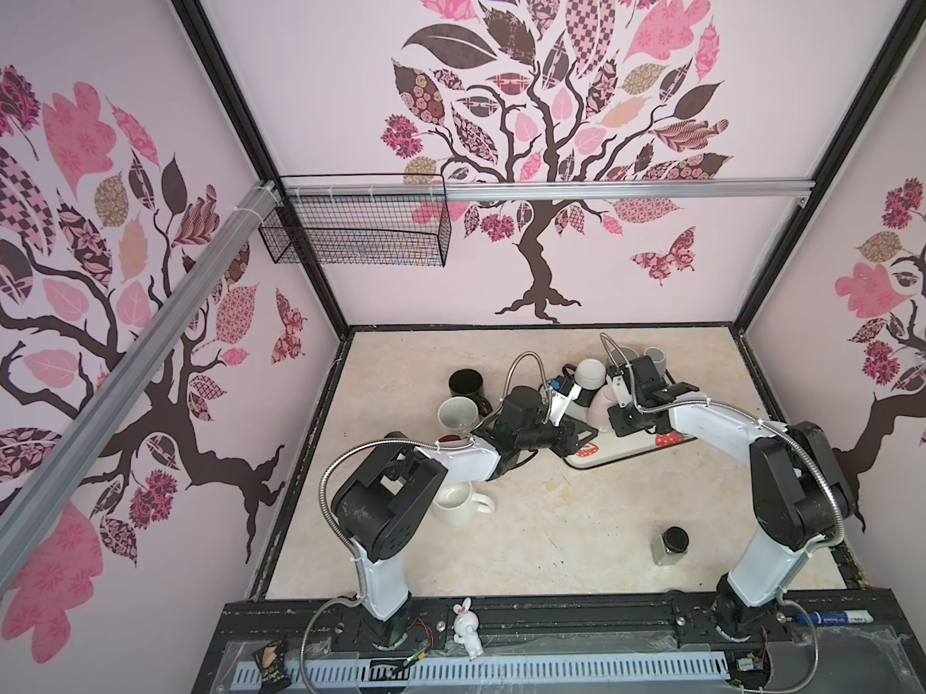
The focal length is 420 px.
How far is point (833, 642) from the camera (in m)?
0.740
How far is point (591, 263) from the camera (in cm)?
113.7
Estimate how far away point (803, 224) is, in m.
0.995
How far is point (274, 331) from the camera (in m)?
0.959
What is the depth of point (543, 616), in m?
0.776
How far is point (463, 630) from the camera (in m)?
0.723
